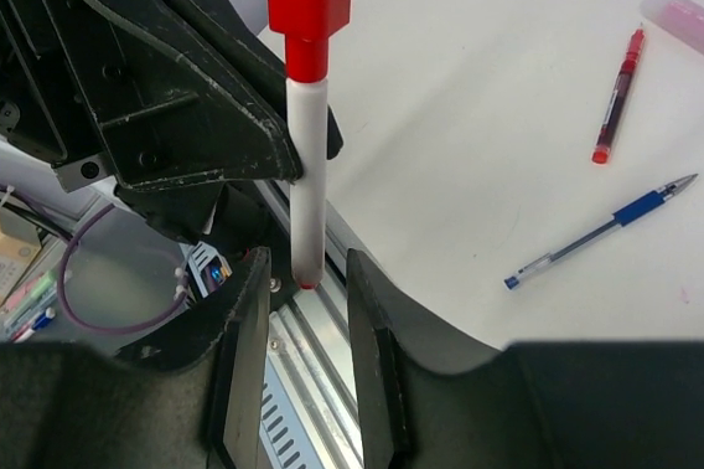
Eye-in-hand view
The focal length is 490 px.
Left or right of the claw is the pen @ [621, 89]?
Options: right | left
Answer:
right
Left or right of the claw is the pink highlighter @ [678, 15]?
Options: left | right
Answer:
right
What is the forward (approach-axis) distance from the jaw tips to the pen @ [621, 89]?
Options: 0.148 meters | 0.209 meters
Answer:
0.209 meters
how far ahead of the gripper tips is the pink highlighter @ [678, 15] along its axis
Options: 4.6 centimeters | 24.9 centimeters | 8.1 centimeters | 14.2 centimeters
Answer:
24.9 centimeters
